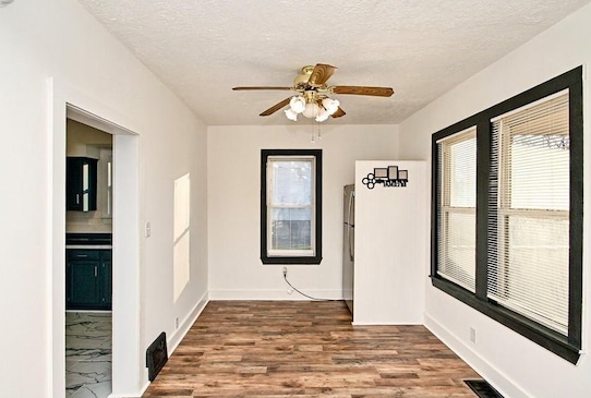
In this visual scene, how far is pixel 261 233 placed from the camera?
5707 mm

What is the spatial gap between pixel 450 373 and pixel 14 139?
136 inches

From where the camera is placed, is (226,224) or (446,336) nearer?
(446,336)

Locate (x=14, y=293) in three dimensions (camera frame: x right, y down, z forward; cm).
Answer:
(-118, 40, 162)

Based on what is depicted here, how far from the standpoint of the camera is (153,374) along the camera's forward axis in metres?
3.12

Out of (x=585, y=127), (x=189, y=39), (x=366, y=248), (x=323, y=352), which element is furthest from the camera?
(x=366, y=248)

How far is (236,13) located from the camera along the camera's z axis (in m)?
2.21

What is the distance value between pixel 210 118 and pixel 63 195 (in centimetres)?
336

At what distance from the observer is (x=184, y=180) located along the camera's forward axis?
14.3ft

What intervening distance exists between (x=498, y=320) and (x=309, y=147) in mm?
3566

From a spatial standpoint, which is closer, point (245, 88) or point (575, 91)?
point (575, 91)

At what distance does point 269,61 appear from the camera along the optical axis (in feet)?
9.77

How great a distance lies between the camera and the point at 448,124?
3928 mm

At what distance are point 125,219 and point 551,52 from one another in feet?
10.3

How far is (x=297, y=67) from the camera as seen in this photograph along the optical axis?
310 centimetres

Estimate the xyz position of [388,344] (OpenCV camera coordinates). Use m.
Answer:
(0.98, 1.52, 3.91)

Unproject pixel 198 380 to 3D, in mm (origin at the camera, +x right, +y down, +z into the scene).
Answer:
(-803, 1510, 3137)

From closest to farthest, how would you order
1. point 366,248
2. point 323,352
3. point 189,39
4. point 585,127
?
point 585,127, point 189,39, point 323,352, point 366,248

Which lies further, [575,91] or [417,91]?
[417,91]

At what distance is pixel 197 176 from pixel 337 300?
2716mm

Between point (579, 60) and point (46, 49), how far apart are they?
112 inches

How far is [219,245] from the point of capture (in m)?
5.73

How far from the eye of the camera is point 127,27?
2.42 m
